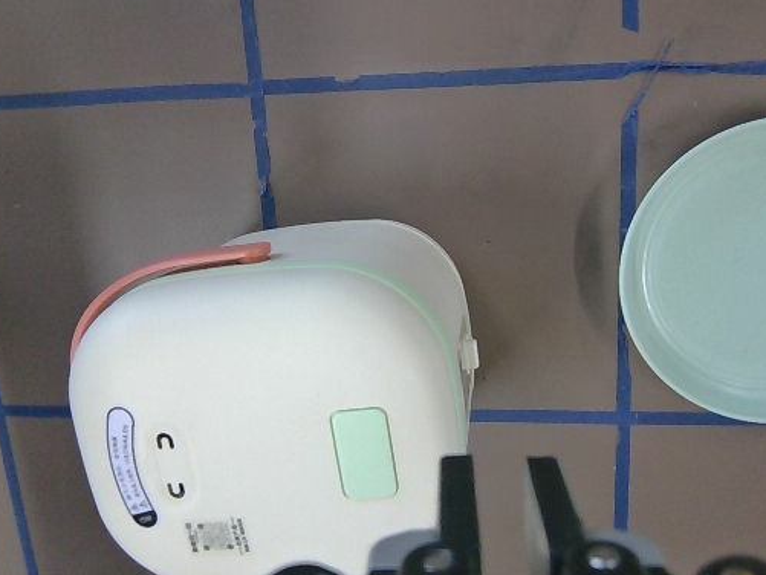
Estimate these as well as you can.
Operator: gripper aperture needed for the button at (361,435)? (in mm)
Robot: Best guess: 26 mm.
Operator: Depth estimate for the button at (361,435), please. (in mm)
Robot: Close to 315 mm.
